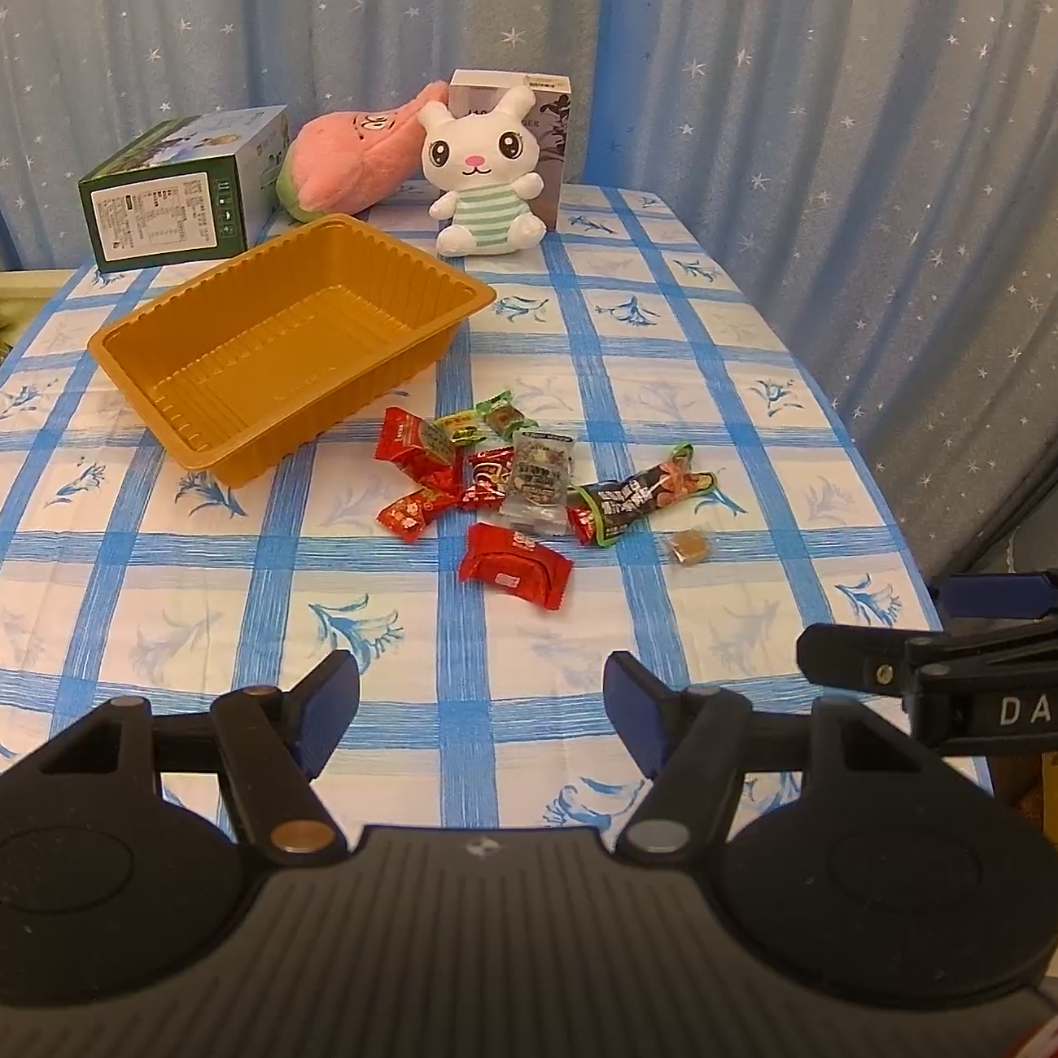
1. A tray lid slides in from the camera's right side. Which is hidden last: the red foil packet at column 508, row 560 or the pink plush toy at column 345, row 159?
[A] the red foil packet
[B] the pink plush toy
B
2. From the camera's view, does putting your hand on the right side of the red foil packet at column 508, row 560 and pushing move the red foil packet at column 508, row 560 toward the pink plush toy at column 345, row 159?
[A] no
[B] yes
B
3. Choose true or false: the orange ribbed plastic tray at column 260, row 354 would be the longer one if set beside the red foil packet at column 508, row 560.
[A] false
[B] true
B
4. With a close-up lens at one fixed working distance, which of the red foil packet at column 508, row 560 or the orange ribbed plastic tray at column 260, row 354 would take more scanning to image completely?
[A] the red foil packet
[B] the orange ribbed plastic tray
B
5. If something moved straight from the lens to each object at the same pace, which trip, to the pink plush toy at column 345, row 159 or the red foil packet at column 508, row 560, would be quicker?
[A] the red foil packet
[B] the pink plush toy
A
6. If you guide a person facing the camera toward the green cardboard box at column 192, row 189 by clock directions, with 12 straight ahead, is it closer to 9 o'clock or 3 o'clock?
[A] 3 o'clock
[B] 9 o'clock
A
